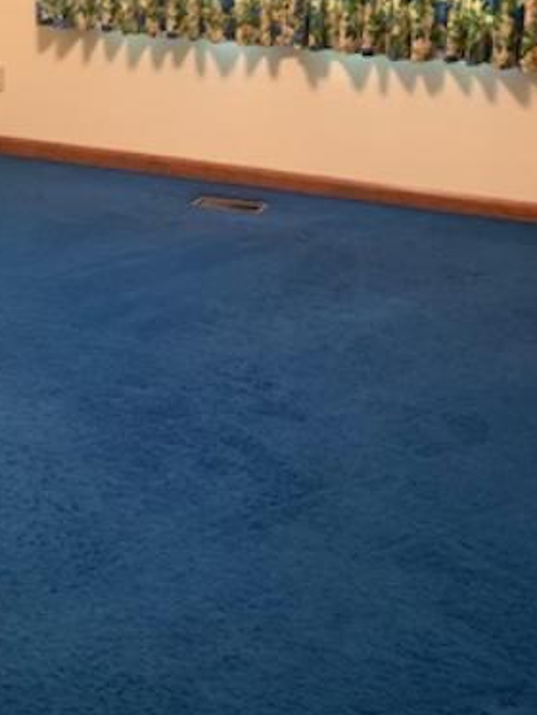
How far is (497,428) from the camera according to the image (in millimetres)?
3081

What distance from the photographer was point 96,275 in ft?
12.9

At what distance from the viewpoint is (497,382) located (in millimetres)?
3332

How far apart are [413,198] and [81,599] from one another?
2783 millimetres

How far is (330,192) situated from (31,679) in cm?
304

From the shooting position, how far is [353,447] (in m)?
2.95

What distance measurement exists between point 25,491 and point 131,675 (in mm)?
652

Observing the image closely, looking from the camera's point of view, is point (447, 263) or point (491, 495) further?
point (447, 263)

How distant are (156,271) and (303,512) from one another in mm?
1504

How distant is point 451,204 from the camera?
4.73m

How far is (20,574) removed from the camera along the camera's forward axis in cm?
241

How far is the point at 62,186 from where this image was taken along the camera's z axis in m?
4.85

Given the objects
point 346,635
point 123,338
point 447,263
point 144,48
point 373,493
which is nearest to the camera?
point 346,635

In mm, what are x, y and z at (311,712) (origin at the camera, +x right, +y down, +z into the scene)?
(68, 561, 2105)

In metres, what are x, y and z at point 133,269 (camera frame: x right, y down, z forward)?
(-0.43, -0.28, 4.00)

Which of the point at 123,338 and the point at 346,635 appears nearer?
the point at 346,635

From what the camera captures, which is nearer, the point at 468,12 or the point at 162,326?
the point at 162,326

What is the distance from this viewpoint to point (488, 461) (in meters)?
2.93

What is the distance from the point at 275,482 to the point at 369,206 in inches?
86.8

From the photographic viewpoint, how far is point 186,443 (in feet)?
9.58

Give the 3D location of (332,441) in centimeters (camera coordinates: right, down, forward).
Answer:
(15, 19, 297)

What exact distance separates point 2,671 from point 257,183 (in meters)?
3.09

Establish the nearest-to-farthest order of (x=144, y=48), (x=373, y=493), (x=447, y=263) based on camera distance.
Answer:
(x=373, y=493)
(x=447, y=263)
(x=144, y=48)
